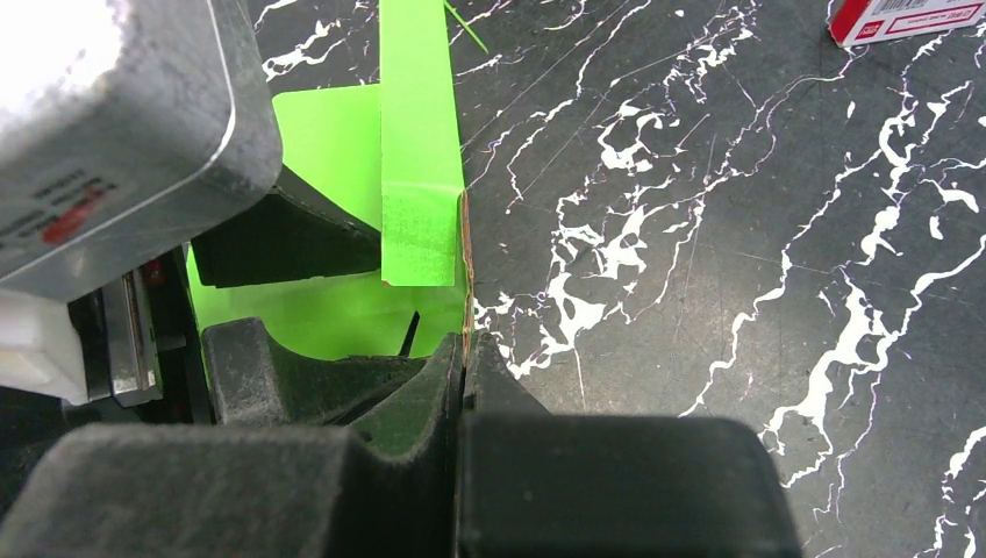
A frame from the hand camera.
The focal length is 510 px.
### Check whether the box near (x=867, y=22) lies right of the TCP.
yes

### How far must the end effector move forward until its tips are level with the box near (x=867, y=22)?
Approx. 17.3 cm.

